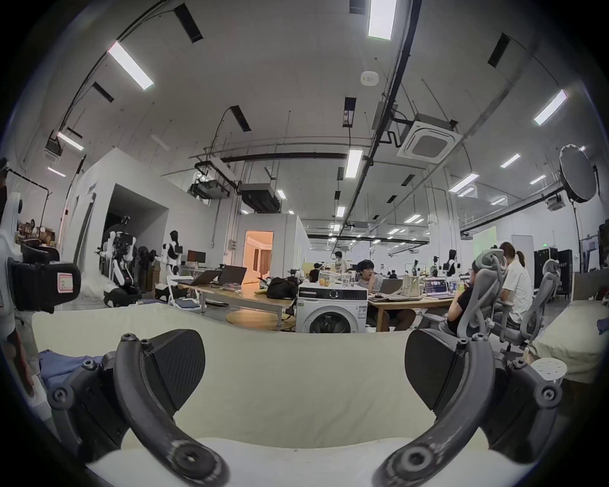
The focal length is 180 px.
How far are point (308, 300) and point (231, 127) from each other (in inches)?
228.39

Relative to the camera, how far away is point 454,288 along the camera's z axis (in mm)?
1500

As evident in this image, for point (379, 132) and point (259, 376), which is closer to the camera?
point (259, 376)

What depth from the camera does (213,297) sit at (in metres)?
1.304

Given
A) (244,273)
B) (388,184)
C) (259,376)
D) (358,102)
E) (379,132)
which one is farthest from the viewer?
(388,184)

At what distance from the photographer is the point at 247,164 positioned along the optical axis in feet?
20.733

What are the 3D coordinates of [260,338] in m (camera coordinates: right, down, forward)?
(-0.242, 0.523, 0.890)

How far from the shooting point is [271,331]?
1041 mm

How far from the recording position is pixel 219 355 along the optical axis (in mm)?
606

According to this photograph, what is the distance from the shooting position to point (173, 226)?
4.340 m

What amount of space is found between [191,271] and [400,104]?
22.933 ft

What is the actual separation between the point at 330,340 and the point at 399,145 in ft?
12.625

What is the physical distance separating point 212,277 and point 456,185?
19.200 feet

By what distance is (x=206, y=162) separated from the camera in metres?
4.152

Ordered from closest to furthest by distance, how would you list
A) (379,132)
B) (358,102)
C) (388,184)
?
(379,132)
(358,102)
(388,184)

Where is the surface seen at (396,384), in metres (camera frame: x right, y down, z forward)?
(0.320, 0.484, 0.442)

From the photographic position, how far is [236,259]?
6399 millimetres

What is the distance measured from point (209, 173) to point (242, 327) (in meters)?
5.965

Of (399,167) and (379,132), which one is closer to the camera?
(379,132)

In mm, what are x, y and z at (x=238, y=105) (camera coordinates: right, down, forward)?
(-1839, -3847, 3843)

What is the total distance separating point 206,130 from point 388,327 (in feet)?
22.764

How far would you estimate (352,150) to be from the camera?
329.8 centimetres

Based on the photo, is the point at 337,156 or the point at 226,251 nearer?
the point at 337,156
